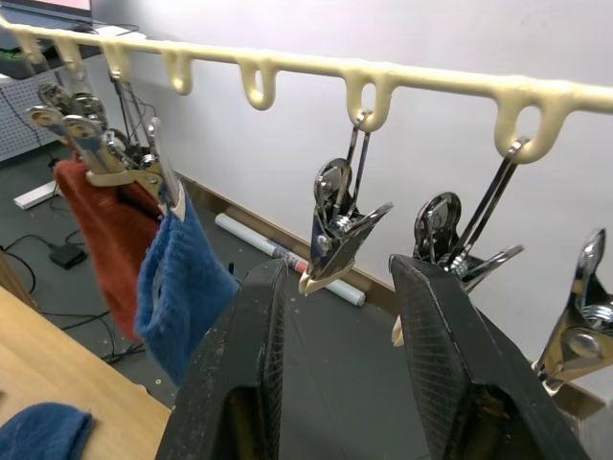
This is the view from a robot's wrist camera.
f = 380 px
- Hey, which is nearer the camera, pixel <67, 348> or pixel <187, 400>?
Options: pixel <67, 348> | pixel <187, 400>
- pixel <187, 400>
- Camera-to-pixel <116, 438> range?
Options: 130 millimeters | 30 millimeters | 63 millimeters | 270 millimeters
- 270 millimeters
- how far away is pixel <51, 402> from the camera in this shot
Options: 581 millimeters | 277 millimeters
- 277 millimeters
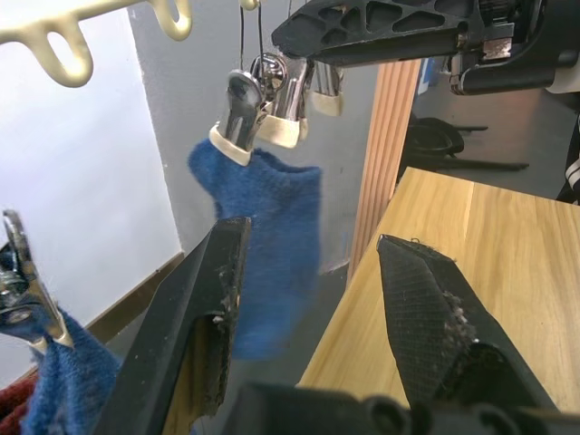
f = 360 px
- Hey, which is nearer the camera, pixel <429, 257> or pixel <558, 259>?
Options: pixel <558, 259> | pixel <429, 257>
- pixel <429, 257>
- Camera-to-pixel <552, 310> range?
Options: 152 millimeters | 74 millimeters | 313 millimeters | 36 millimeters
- 313 millimeters
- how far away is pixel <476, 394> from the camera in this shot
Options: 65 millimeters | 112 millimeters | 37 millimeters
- 65 millimeters
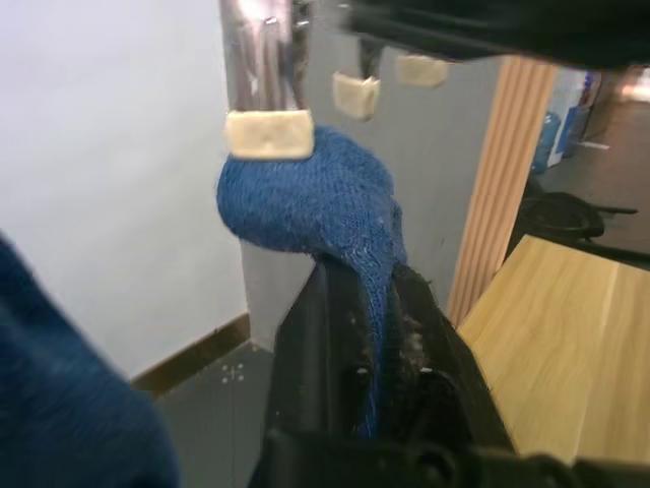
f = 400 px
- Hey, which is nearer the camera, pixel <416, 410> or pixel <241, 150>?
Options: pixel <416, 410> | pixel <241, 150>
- pixel <416, 410>
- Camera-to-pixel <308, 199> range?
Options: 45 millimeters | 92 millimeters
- 92 millimeters
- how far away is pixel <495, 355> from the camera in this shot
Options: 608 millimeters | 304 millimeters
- 304 millimeters
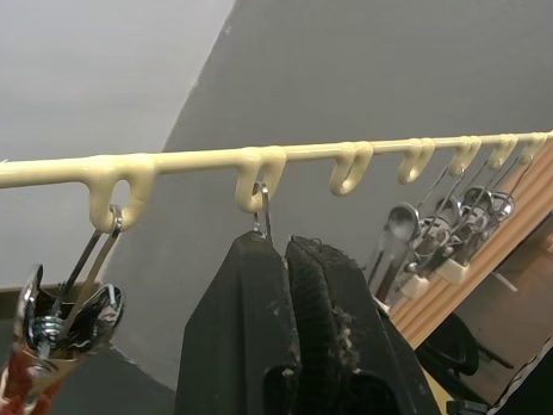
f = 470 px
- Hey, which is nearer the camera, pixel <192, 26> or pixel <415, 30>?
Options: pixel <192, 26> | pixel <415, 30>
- pixel <415, 30>
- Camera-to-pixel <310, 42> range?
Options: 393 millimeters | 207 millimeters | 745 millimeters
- 745 millimeters
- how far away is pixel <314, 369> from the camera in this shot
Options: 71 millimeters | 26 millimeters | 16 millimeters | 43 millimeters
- 71 millimeters
